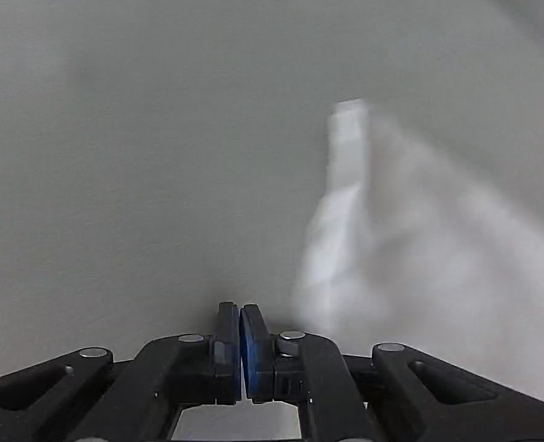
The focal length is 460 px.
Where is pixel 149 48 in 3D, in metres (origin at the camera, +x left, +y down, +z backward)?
(0.063, -0.090, -0.221)

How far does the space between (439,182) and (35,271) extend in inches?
9.29

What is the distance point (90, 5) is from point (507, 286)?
0.310 meters

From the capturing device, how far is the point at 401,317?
0.720 ft

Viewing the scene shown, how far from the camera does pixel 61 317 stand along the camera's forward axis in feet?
0.511

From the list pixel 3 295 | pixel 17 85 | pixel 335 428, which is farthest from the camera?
pixel 17 85

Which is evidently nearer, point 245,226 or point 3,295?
point 3,295

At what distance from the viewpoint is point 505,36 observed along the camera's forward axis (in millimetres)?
434

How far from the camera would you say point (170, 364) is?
0.092 metres

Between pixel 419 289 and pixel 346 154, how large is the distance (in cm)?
8.3

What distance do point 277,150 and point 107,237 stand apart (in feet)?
0.326

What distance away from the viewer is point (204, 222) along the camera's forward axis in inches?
7.92

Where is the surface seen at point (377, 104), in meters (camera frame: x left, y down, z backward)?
(-0.069, -0.075, -0.285)

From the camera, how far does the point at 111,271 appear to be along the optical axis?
17.3cm

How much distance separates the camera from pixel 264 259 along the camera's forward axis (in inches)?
8.20

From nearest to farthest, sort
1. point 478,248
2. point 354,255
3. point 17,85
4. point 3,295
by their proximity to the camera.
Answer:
point 3,295, point 17,85, point 354,255, point 478,248

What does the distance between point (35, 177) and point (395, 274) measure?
0.176m

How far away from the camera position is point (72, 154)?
183 millimetres

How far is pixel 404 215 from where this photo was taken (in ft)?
0.809

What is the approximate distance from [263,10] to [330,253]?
0.161 meters

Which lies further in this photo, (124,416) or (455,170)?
(455,170)

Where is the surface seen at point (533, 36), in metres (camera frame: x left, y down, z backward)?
(-0.332, -0.224, -0.471)

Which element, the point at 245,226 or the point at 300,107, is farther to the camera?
the point at 300,107
